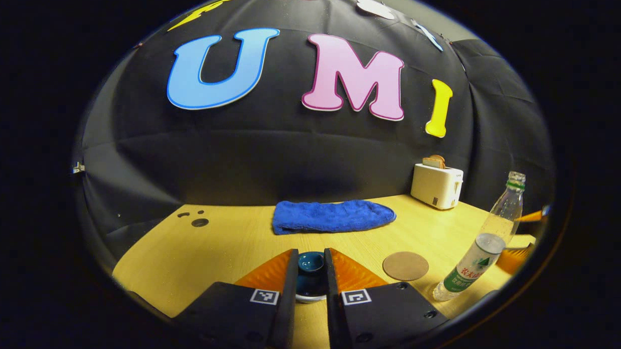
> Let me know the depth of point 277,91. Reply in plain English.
Point 277,91 sits about 36.7 centimeters away.
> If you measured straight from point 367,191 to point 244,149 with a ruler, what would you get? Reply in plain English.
45.3 centimeters or so.
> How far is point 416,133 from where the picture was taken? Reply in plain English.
50.7 centimeters, roughly.
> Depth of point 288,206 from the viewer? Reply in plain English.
Roughly 49.8 centimeters.
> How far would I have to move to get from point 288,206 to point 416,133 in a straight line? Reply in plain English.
Around 55.8 centimeters.
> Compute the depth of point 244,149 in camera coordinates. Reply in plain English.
The camera is 41.6 centimeters from point 244,149.
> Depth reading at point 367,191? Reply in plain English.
Roughly 58.3 centimeters.
